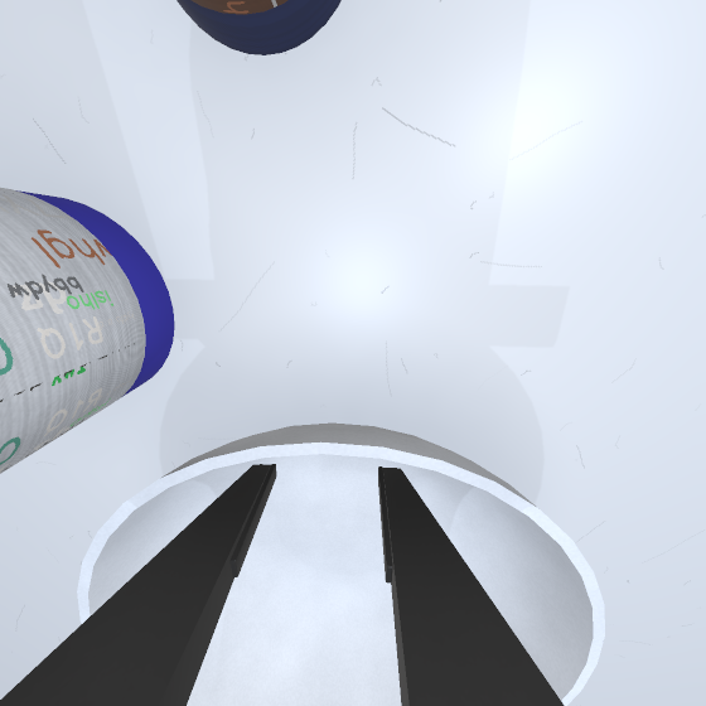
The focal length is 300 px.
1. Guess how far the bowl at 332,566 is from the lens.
13.8 centimeters
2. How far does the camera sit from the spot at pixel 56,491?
13.4 centimeters
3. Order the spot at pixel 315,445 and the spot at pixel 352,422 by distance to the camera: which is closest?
the spot at pixel 315,445
